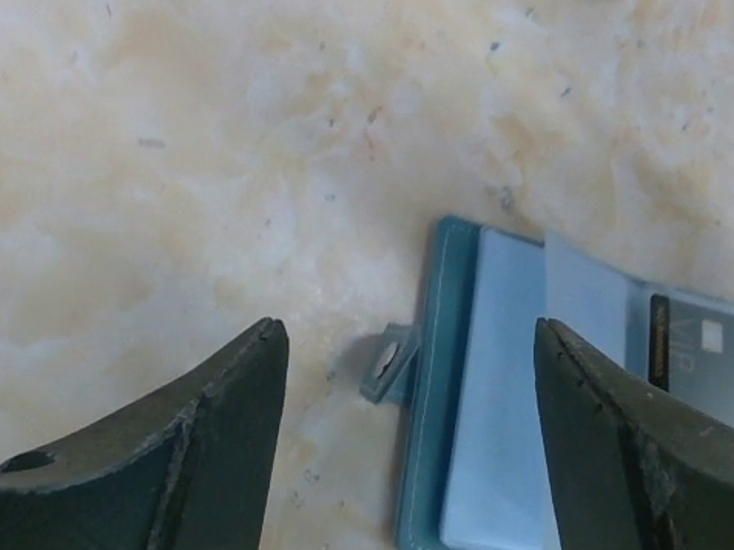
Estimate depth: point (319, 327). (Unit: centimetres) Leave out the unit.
19.9
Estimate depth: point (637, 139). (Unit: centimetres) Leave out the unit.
26.2
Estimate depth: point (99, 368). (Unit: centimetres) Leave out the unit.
17.7
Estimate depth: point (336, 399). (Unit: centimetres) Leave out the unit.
19.6
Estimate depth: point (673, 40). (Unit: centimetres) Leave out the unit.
28.5
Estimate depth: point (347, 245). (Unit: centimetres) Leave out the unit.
20.8
